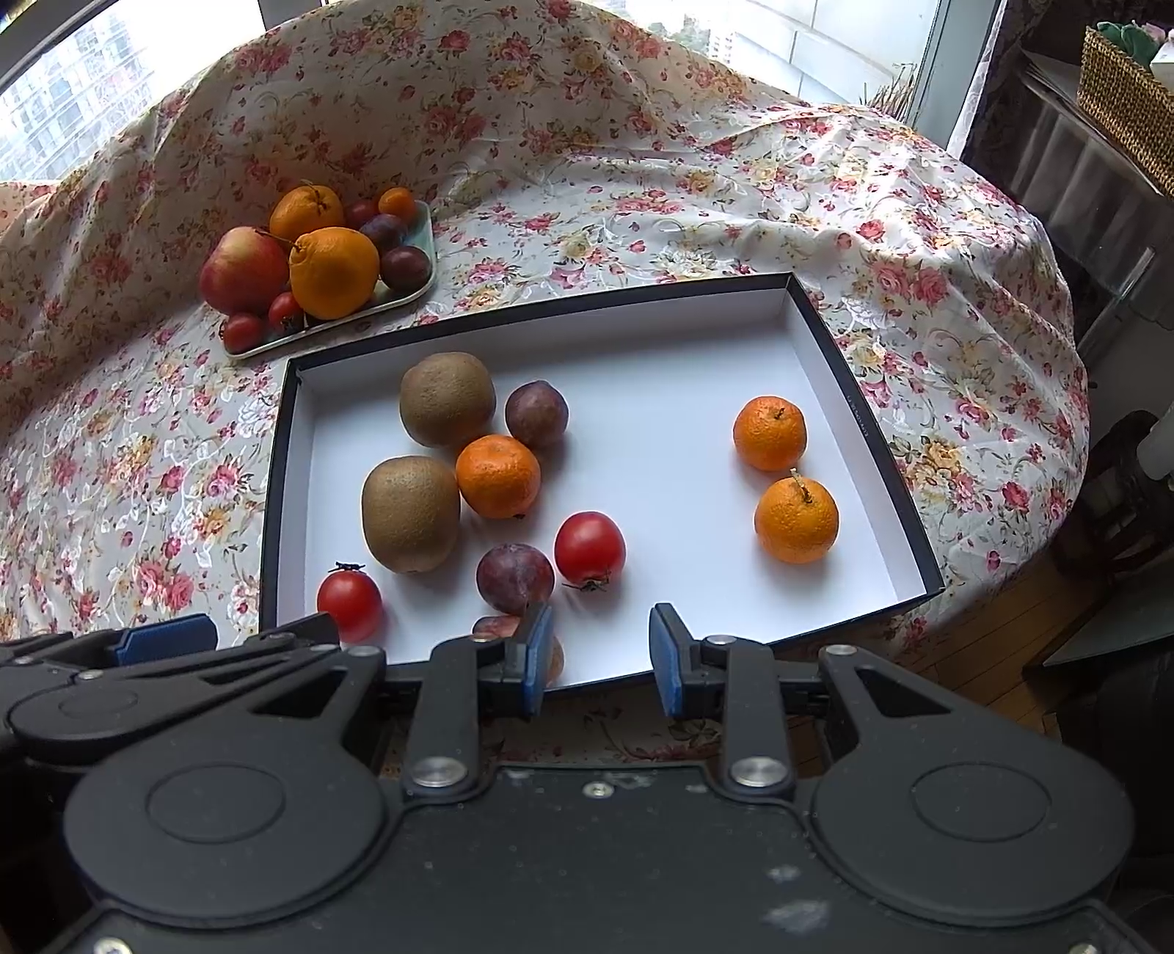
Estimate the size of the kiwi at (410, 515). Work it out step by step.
Actual size ≈ 5.6 cm
Edge pixels: (410, 456), (410, 572)
Size in the image = 572 - 456 = 116 px
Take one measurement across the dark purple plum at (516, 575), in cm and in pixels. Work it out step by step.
Actual size ≈ 3.4 cm
Edge pixels: (482, 596), (546, 558)
Size in the image = sqrt((546 - 482)^2 + (596 - 558)^2) = 74 px
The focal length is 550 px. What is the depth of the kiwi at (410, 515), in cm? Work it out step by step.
Distance = focal length * actual size / size in the image = 550 * 5.6 / 116 = 26.6 cm
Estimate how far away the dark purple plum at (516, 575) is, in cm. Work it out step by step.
Distance = focal length * actual size / size in the image = 550 * 3.4 / 74 = 25.3 cm
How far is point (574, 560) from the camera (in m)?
0.249
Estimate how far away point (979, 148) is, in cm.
44.0
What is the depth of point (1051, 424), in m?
0.307
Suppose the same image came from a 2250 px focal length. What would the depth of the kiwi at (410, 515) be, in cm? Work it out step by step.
Distance = focal length * actual size / size in the image = 2250 * 5.6 / 116 = 108.6 cm
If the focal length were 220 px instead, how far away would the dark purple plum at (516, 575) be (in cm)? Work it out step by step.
Distance = focal length * actual size / size in the image = 220 * 3.4 / 74 = 10.1 cm
